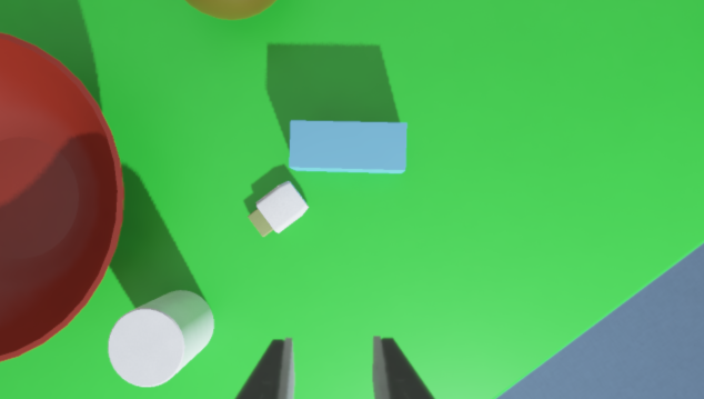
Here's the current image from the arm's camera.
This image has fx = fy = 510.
(1) how far away is the plug near (278, 209) from the cylinder near (160, 338)
In mm, please.
Solution: 91 mm
(2) Tell me how far it is between the block near (348, 147) and the spot at (616, 378). In mm, please.
Solution: 1228 mm
(3) What is the depth value of the block near (348, 147)? In mm, please.
Solution: 266 mm
(4) Kindly provide the distance between the spot at (127, 217) and the spot at (536, 182). In mm, please.
Solution: 237 mm
(5) Please report the distance between the lens and the plug near (278, 209). In mm, please.
Solution: 288 mm
(6) how far is the spot at (163, 349) from the spot at (693, 120) in real life
In mm, please.
Solution: 306 mm
